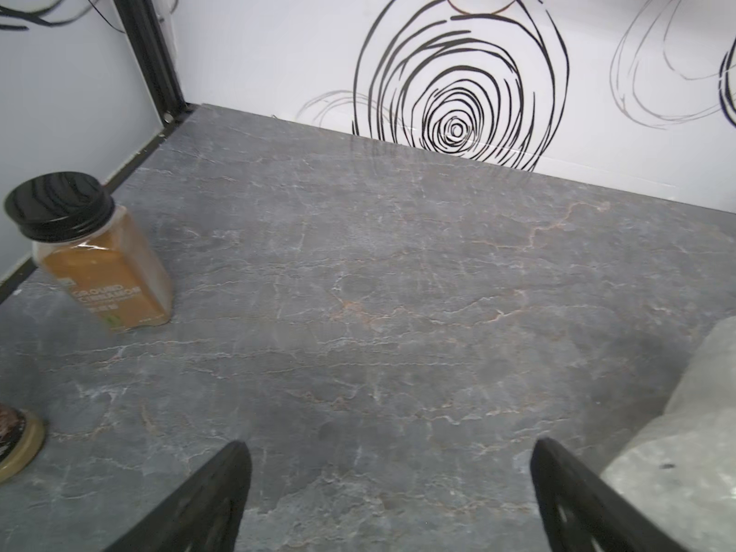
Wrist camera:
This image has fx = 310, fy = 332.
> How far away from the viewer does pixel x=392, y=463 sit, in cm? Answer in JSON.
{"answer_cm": 21.2}
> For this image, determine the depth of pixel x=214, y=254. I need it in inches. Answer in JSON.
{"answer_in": 11.9}
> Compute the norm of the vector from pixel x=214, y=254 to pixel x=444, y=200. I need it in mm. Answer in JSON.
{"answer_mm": 273}
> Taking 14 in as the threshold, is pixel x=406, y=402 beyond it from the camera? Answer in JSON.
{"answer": false}
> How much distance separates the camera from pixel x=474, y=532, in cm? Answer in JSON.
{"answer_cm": 19.3}
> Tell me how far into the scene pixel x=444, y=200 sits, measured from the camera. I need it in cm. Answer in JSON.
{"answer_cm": 39.9}
